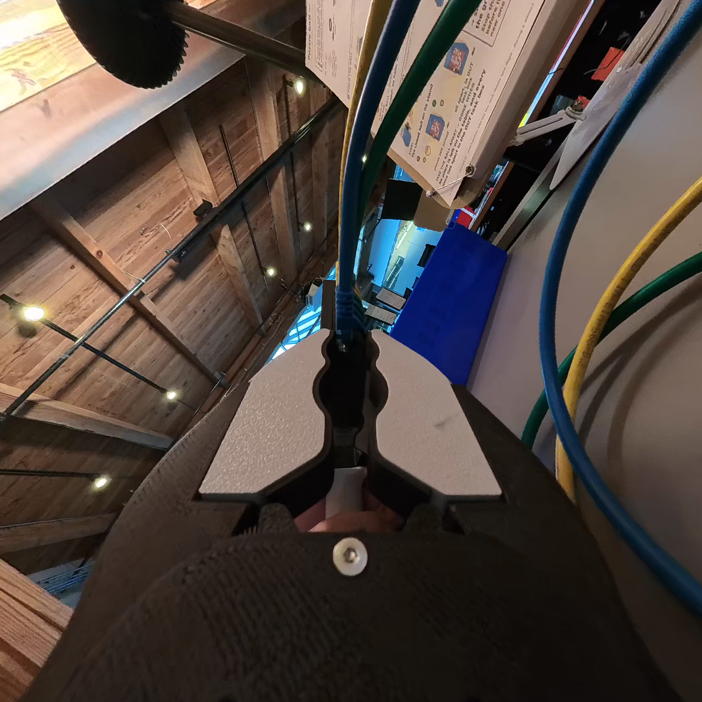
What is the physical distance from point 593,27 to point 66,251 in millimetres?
3434

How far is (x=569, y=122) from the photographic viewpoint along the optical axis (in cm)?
37.7

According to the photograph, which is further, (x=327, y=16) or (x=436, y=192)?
(x=327, y=16)

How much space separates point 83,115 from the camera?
1208mm

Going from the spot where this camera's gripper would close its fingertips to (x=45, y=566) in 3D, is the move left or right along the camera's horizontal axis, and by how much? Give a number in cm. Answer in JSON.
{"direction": "left", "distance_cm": 372.4}

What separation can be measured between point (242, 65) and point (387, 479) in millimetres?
4319

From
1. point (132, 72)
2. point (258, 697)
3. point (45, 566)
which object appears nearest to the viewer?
point (258, 697)

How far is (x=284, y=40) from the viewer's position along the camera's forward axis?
3359mm

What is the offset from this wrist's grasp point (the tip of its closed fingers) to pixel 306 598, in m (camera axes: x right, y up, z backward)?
(-0.007, -0.046, 0.099)

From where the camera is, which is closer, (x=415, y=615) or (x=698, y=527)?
(x=415, y=615)

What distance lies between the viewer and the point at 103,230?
2.55 m

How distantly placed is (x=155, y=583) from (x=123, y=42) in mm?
1390

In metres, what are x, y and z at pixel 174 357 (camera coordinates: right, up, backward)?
(-2.489, -0.090, -4.148)

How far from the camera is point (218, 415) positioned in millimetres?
82

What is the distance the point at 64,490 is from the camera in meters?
3.44

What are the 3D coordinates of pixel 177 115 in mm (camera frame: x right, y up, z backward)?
(-1427, 1935, -2422)

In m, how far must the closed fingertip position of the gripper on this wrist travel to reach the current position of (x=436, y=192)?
0.36

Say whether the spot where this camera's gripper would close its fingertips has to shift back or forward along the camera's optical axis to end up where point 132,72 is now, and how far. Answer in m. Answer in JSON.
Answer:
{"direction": "forward", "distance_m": 0.767}

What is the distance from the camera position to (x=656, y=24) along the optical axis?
0.28m

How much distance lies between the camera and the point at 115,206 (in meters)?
2.54

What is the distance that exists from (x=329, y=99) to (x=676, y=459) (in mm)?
5277

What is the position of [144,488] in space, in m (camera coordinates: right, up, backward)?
(-0.045, -0.030, -0.064)

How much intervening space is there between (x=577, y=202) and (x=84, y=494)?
5370mm

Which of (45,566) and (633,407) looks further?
(45,566)

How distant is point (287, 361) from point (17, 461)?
4.24 meters

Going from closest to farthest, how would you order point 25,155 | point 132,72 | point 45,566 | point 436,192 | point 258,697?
point 258,697 < point 436,192 < point 132,72 < point 25,155 < point 45,566

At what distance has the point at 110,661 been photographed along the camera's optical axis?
0.04m
